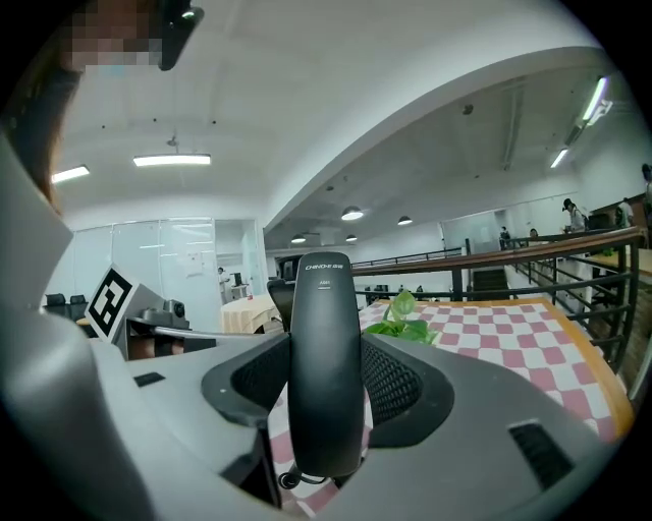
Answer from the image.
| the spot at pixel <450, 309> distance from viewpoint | 61.4 centimeters. |
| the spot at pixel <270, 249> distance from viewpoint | 524.6 centimeters. |
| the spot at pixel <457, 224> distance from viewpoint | 405.6 centimeters. |
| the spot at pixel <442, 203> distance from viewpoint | 389.3 centimeters. |
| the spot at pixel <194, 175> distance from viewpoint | 236.6 centimeters. |
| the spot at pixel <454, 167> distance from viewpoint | 278.5 centimeters. |
